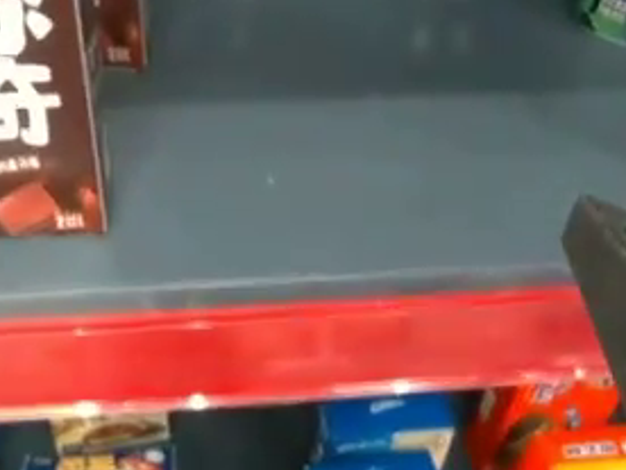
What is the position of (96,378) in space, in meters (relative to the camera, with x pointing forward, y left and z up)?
(0.279, 0.085, -0.056)

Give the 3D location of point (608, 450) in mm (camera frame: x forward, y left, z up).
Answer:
(552, -209, -155)

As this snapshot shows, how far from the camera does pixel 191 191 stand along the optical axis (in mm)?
327

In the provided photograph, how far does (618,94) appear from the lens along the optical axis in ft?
1.358

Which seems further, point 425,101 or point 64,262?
point 425,101

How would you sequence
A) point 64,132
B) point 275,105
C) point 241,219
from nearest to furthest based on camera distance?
point 64,132 < point 241,219 < point 275,105

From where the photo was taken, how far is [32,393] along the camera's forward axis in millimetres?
276

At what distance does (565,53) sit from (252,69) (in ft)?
0.586

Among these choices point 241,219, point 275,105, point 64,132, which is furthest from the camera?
point 275,105

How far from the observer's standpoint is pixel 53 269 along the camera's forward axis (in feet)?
0.939

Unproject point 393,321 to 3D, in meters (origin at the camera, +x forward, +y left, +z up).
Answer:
(0.298, -0.031, -0.034)

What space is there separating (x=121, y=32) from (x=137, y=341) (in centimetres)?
18.0

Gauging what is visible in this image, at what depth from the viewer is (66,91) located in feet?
0.837

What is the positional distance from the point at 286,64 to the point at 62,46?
18.0 centimetres

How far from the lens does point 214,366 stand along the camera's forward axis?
289 millimetres

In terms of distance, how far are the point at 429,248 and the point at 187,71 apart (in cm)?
16.9

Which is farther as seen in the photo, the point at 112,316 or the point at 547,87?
the point at 547,87

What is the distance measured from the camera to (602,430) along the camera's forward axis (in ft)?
1.861

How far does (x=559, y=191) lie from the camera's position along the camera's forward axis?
13.88 inches

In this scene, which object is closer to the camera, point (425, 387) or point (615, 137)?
point (425, 387)

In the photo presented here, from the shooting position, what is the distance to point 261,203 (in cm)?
32.6

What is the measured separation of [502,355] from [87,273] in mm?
172

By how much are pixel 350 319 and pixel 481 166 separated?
0.369 feet
